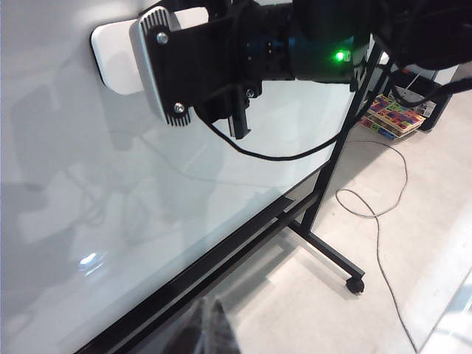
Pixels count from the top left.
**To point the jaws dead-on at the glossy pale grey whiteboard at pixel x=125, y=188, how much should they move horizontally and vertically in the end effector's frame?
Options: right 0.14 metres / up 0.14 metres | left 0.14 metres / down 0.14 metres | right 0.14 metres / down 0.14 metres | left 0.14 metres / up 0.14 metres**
left 0.14 metres / down 0.14 metres

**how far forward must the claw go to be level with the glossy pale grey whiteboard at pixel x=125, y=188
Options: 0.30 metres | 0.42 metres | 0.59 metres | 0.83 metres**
0.30 metres

